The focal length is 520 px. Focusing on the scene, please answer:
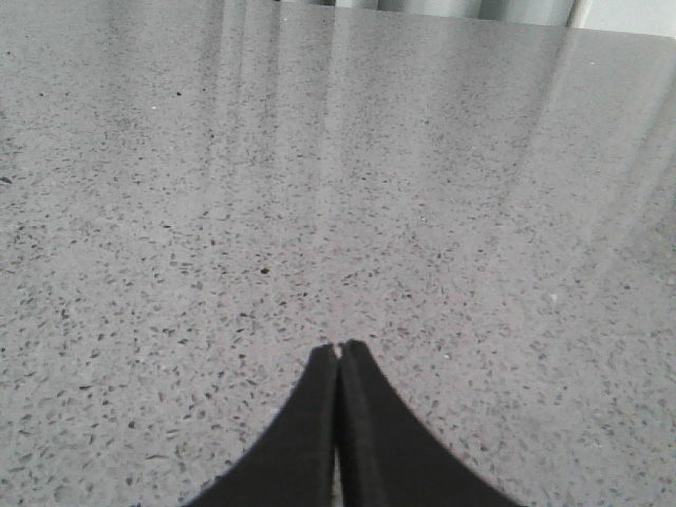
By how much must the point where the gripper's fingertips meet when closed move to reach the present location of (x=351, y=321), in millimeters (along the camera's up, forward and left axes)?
(3, 71, -3)

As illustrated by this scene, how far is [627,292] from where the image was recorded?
0.725ft

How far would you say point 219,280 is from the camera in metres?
0.20

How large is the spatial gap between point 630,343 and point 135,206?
0.685 feet

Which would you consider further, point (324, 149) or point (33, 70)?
point (33, 70)

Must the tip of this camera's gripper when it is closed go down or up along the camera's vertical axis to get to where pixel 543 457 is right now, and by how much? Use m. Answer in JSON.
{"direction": "down", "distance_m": 0.032}

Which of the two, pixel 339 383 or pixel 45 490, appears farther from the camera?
pixel 45 490

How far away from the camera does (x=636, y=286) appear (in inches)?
8.83

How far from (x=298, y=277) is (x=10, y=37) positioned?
323mm

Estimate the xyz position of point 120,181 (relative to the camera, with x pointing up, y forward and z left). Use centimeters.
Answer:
(2.9, 24.3, 10.3)

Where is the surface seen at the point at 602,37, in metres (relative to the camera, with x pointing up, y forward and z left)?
(0.233, 0.592, -0.296)

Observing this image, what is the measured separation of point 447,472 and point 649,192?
0.933ft

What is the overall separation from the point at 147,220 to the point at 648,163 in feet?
0.98

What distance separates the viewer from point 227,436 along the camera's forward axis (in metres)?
0.15

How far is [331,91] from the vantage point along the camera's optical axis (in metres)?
0.36

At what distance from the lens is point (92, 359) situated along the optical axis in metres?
0.16

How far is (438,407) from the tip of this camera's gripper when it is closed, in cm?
5.9

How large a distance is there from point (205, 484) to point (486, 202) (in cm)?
19.1

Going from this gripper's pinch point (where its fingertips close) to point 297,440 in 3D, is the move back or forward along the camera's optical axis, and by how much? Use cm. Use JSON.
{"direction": "back", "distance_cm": 4.1}

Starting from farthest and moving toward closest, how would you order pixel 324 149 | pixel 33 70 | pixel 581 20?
1. pixel 581 20
2. pixel 33 70
3. pixel 324 149

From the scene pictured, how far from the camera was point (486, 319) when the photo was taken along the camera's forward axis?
0.648 feet

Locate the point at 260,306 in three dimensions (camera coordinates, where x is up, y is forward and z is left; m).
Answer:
(-0.023, 0.189, 0.030)

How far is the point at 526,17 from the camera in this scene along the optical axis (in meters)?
0.62

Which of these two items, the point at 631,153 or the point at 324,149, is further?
the point at 631,153

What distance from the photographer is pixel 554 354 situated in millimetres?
187

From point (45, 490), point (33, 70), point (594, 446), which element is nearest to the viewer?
point (45, 490)

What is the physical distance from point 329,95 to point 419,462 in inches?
12.40
